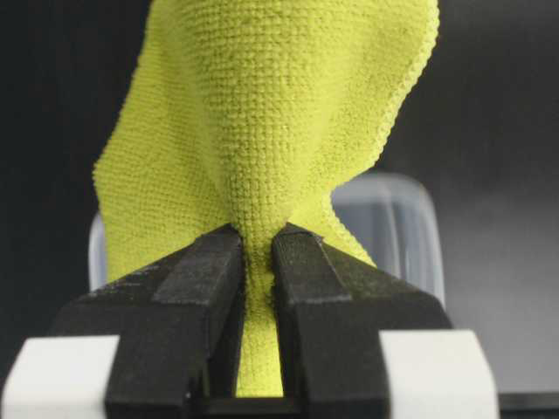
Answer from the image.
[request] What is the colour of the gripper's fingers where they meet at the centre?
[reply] The gripper's fingers are black where they meet.
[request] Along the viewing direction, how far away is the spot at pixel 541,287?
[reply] Depth: 37.5 centimetres.
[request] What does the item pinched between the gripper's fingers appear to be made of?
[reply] Woven fabric
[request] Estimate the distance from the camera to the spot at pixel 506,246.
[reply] 37.2 centimetres, roughly.
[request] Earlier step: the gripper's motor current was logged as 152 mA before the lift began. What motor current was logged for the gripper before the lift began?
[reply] The logged motor current was 152 mA.
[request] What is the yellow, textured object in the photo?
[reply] It appears to be a cloth, such as a towel.
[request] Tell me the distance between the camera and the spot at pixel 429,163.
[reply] Maybe 36.6 centimetres.
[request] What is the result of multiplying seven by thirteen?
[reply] Seven multiplied by thirteen is ninety-one.
